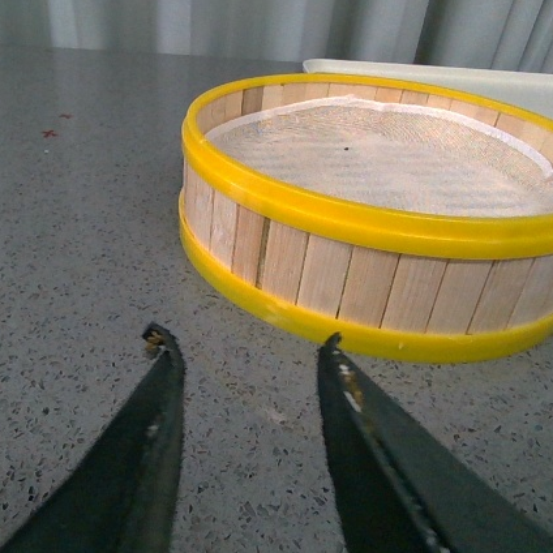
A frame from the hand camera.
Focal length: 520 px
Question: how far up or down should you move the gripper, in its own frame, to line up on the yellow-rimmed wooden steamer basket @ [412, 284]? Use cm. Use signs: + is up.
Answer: -4.0

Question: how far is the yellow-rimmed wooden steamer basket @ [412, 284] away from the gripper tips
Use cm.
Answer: 12.1

